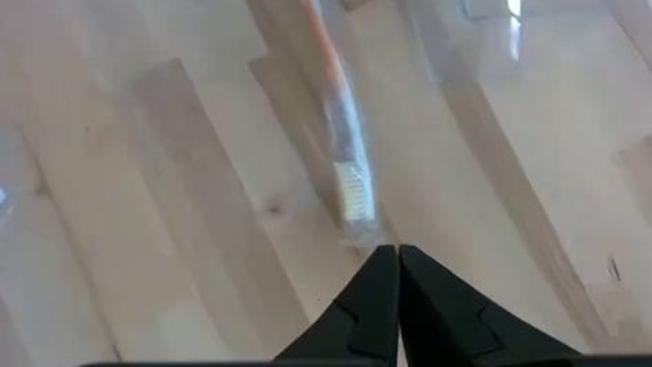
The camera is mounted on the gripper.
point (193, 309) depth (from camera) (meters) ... 0.23
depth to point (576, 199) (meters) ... 0.22
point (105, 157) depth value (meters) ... 0.24
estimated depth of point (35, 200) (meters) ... 0.24
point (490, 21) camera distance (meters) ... 0.23
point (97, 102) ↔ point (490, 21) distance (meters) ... 0.21
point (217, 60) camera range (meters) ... 0.24
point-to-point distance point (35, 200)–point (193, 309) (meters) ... 0.10
